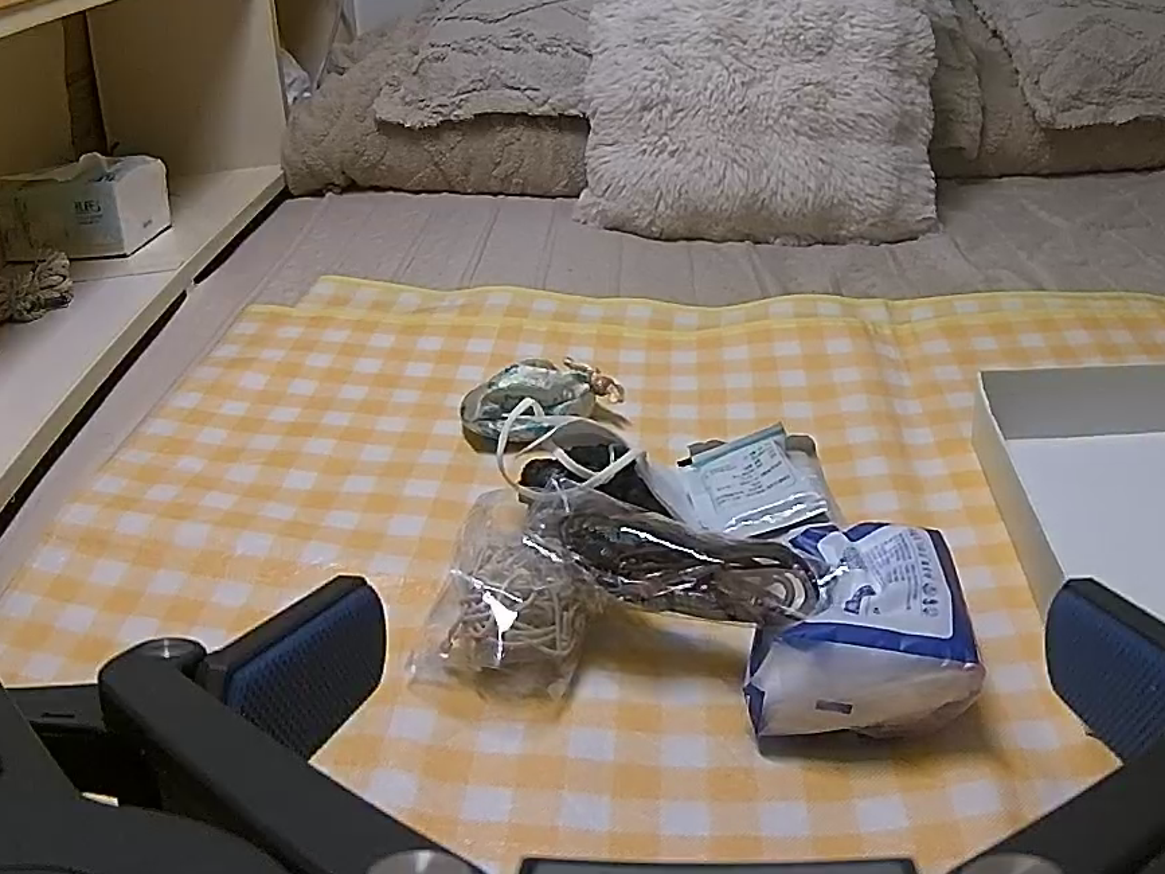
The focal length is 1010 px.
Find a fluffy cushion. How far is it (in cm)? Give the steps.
Location: (757, 71)
Opposite edges: (589, 67), (933, 73)
Apparent size = √((933 - 589)² + (73 - 67)²) = 344 px
Real size ≈ 35.2 cm
Depth = focal length · real size / apparent size = 1010 · 35.2 / 344 = 103.3 cm
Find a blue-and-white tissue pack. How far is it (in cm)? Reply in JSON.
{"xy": [866, 628], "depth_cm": 39.4}
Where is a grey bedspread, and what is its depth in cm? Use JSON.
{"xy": [1121, 231], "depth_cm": 99.3}
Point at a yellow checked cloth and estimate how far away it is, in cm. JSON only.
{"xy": [247, 421], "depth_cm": 62.1}
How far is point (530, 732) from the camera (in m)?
0.403
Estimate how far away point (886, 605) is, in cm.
41.1
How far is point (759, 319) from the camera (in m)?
0.806
